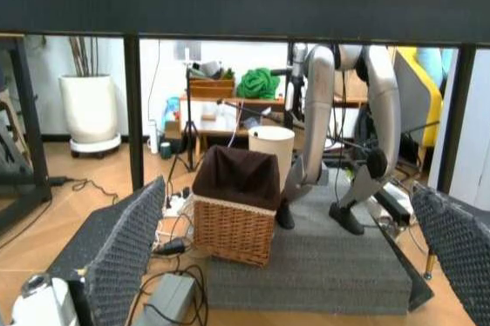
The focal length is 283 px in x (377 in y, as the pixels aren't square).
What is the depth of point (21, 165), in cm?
172.0
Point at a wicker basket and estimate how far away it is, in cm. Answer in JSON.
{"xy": [238, 201], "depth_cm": 101.3}
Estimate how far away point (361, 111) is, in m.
2.338
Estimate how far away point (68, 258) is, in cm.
7.6
